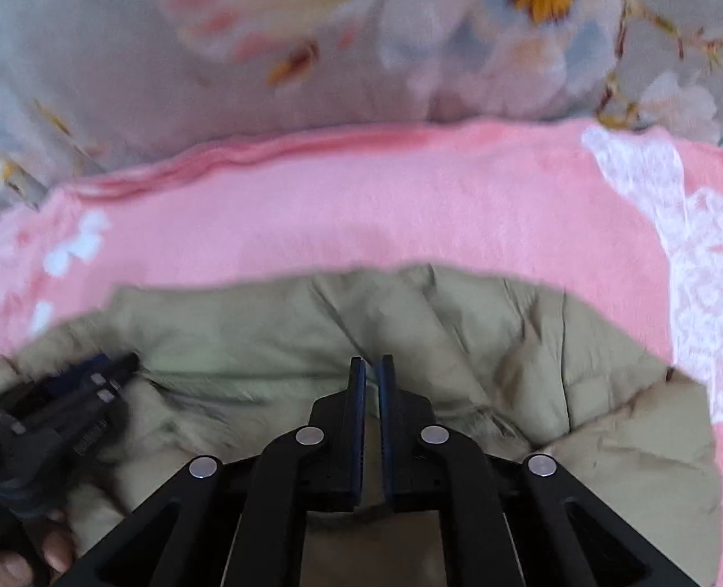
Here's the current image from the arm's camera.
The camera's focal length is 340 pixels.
Question: distance camera the surface at (445, 435)
Use meters.
Answer: 0.075 m

Question: How far back from the lens is the surface at (626, 458)? Use meters.
Answer: 0.081 m

Question: How far is the surface at (337, 354) from where the picture was taken? Use meters.
Answer: 0.146 m

Question: closer one? the surface at (645, 338) / the surface at (197, 277)
Answer: the surface at (645, 338)

Question: Which object has the greater depth, the surface at (169, 241) or the surface at (375, 233)?
Answer: the surface at (169, 241)

Question: Checking: how far is the surface at (169, 241) from the surface at (197, 277)? Use meters.
Answer: 0.067 m

